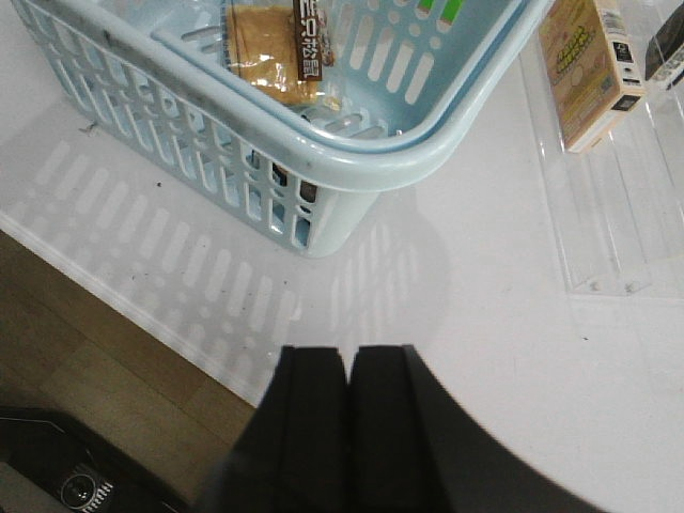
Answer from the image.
* **the spot at x=219, y=141 depth (inches):** 12.4
* **the spot at x=61, y=338-the spot at x=448, y=109 closer to camera:** spot at x=448, y=109
* **the spot at x=255, y=273 depth from viewpoint (inches):** 15.7
* **farther target (the spot at x=522, y=277, the spot at x=538, y=126):** spot at x=538, y=126
* **camera range to the spot at x=258, y=92 (inches):** 9.3
